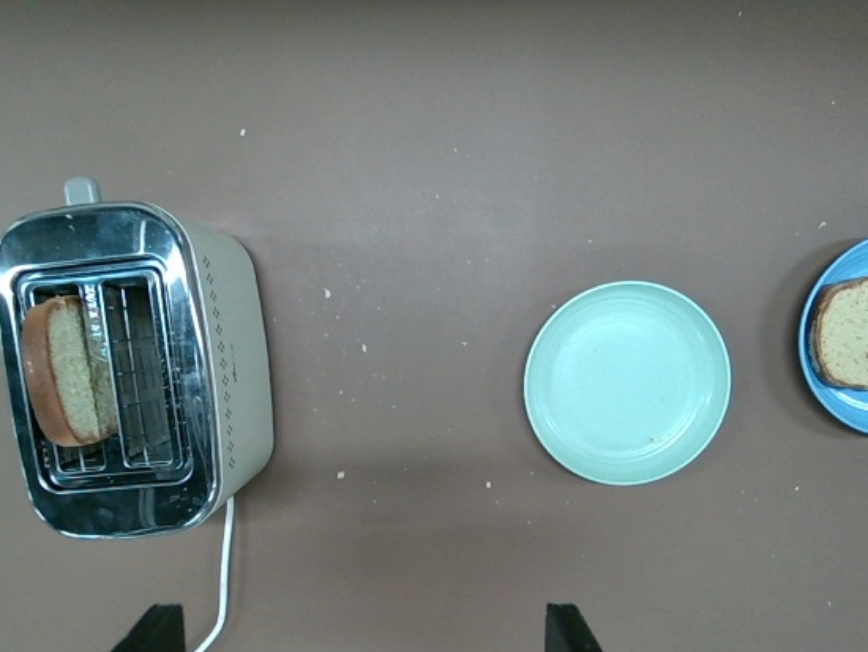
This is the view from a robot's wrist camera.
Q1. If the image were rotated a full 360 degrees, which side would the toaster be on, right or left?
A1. Left.

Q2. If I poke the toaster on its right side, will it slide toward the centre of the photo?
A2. No.

